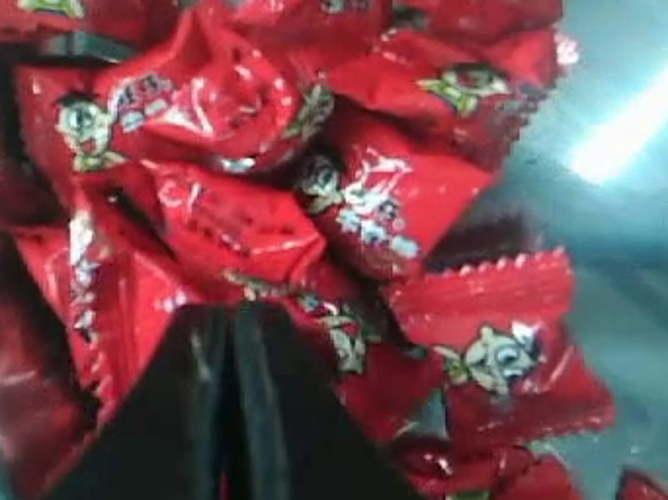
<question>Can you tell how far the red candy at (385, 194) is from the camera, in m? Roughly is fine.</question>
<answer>0.15</answer>
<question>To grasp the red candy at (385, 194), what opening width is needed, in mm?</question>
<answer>24</answer>
